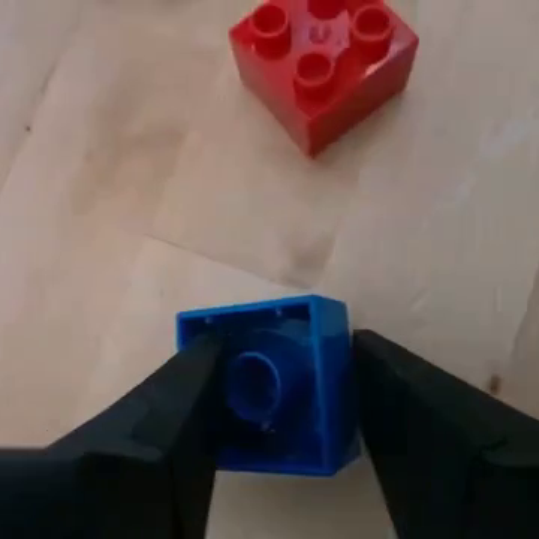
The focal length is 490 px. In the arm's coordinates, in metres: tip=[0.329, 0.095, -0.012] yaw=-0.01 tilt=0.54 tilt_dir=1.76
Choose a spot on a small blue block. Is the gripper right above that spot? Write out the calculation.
Small blue block: at (268, 381)
Where the gripper would land: (288, 359)
Error right in the picture: about -0.004 m
Error up in the picture: about -0.004 m
Picture right, in the arm's axes = (cos(yaw), sin(yaw)) = (cos(-0.01), sin(-0.01)) = (1.000, -0.010)
Picture up, in the arm's axes = (-sin(yaw), cos(yaw)) = (0.010, 1.000)
Move = error right * picture right + error up * picture up = -0.004 * (1.000, -0.010) + (-0.004) * (0.010, 1.000) = (-0.004, -0.004) m
Goal = tip + move = (0.329, 0.095) + (-0.004, -0.004) = (0.325, 0.091) m
Distance to move = sqrt((-0.004)^2 + (-0.004)^2) = 0.006 m
Lined up (within 0.02 m)? 0.006 < 0.02, so yes
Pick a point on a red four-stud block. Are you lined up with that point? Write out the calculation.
Red four-stud block: at (322, 62)
Where the gripper would land: (288, 359)
Error right in the picture: about 0.007 m
Error up in the picture: about 0.056 m
Picture right, in the arm's axes = (cos(yaw), sin(yaw)) = (cos(-0.01), sin(-0.01)) = (1.000, -0.010)
Picture up, in the arm's axes = (-sin(yaw), cos(yaw)) = (0.010, 1.000)
Move = error right * picture right + error up * picture up = 0.007 * (1.000, -0.010) + 0.056 * (0.010, 1.000) = (0.008, 0.056) m
Goal = tip + move = (0.329, 0.095) + (0.008, 0.056) = (0.337, 0.151) m
Distance to move = sqrt(0.008^2 + 0.056^2) = 0.057 m
Lined up (within 0.02 m)? 0.057 >= 0.02, so no
